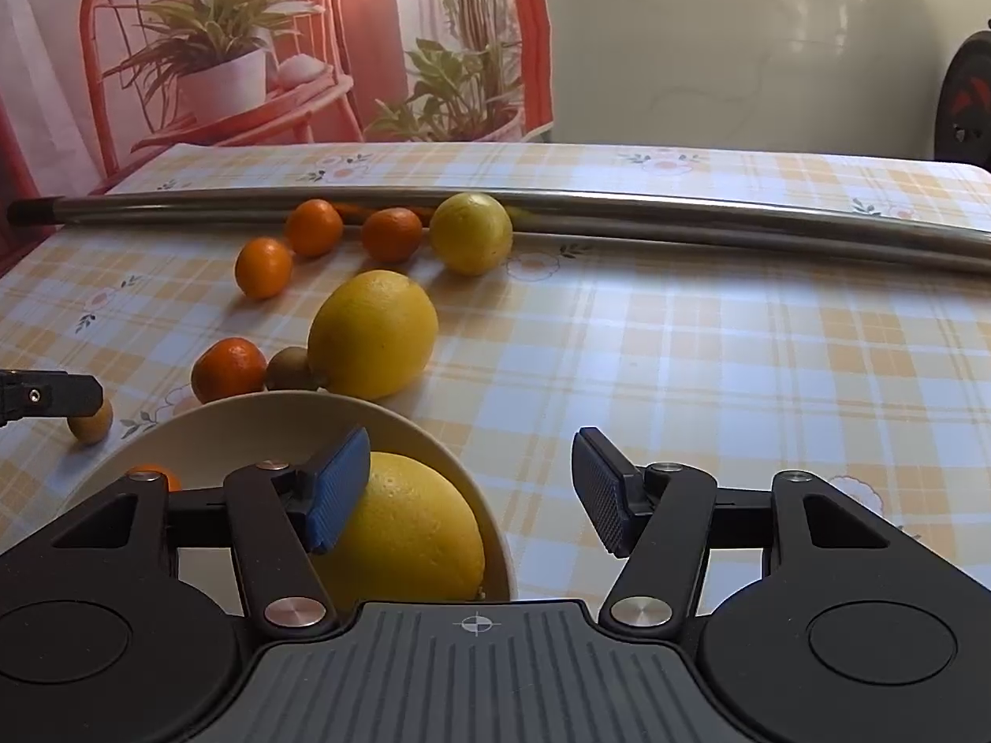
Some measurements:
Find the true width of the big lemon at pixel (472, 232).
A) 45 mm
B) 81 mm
A
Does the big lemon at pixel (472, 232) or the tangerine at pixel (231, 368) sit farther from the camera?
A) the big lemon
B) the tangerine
A
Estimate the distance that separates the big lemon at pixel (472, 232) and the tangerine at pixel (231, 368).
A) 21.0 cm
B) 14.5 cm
B
